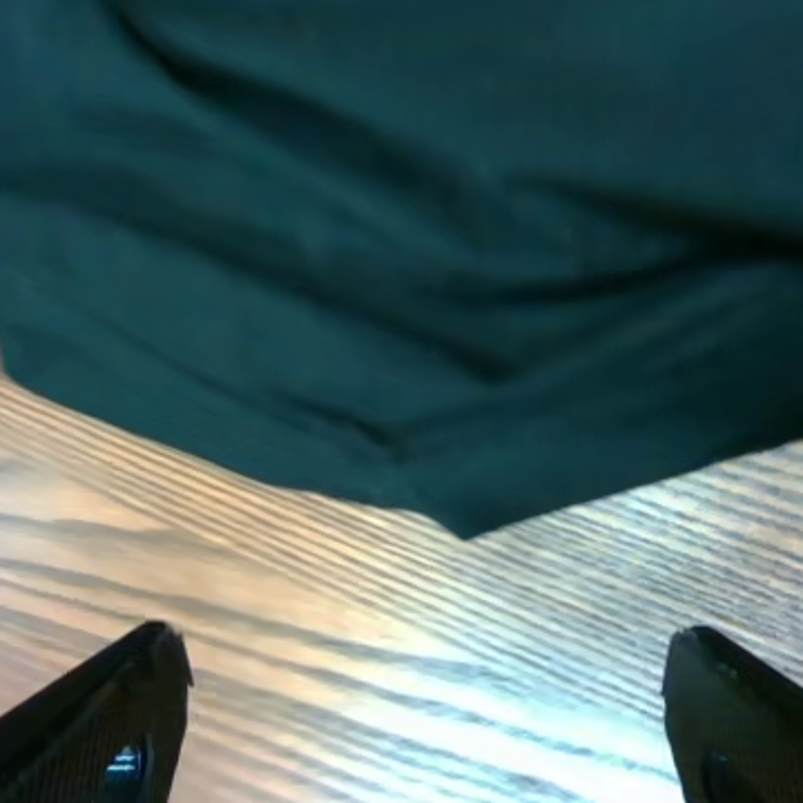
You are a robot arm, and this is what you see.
To aim directly at the black garment @ (x=471, y=257), the end effector must shift, in its own camera frame, up.
Taken left-right from the claw, the black garment @ (x=471, y=257) is located 10mm to the right.
The approach-axis offset between the TCP and the black garment @ (x=471, y=257) is 92mm.
